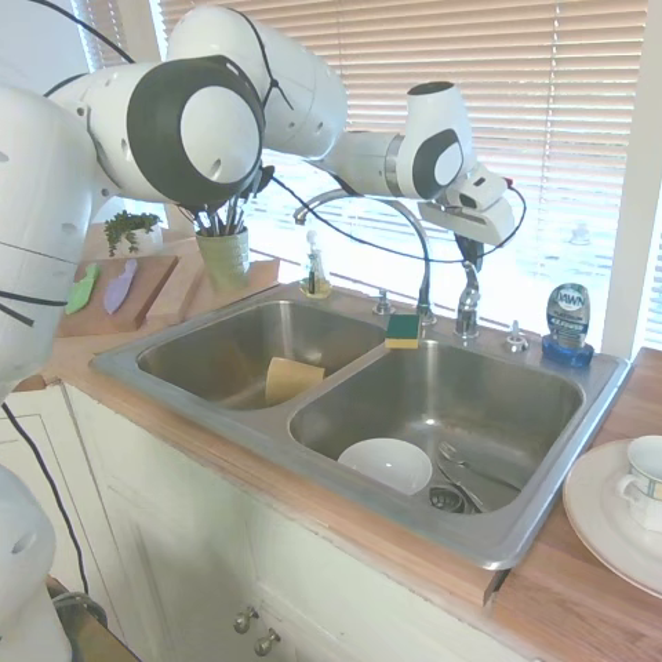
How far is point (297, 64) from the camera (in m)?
0.502
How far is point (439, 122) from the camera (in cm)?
74.0
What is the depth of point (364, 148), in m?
0.761
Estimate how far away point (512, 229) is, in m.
0.849
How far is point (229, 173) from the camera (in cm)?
40.9
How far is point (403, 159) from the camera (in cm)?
72.1
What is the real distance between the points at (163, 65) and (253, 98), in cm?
6.6
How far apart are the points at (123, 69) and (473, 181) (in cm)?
52.6
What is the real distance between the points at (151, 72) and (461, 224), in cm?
58.1
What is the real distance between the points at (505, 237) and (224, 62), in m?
0.522
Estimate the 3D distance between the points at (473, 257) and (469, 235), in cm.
5.9
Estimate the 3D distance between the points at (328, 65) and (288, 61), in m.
0.065
